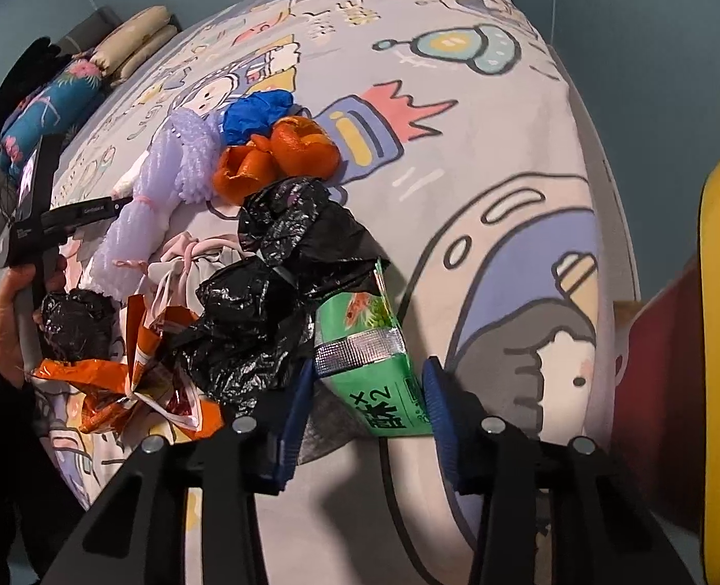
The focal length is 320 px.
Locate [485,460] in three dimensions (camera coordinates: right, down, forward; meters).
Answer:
(0.032, 0.044, 0.069)

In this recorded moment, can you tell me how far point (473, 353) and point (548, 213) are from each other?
9.6 centimetres

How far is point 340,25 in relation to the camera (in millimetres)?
355

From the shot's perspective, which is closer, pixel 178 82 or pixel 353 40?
pixel 353 40

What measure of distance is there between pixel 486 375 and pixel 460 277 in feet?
0.162

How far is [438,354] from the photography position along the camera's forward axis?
0.457 feet

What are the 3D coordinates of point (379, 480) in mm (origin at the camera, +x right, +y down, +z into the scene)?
(8, 83, 121)

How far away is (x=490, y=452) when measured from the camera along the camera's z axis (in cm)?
7.1

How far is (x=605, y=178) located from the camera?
652 mm

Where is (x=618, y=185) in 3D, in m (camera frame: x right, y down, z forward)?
(0.701, -0.287, 0.608)

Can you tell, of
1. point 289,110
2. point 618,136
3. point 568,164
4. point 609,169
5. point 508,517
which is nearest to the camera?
point 508,517

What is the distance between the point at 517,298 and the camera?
0.139m

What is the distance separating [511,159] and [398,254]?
103mm

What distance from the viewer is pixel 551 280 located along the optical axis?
140 millimetres

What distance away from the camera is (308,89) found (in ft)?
0.922

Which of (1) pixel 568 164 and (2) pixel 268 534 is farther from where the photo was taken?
(1) pixel 568 164

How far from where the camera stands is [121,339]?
0.204 metres

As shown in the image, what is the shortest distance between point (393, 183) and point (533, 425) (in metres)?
0.157

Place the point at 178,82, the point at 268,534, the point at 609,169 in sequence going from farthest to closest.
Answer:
the point at 609,169 > the point at 178,82 > the point at 268,534

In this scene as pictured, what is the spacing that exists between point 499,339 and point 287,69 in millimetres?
393

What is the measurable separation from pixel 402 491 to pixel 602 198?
884 millimetres

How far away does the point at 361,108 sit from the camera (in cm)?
23.6
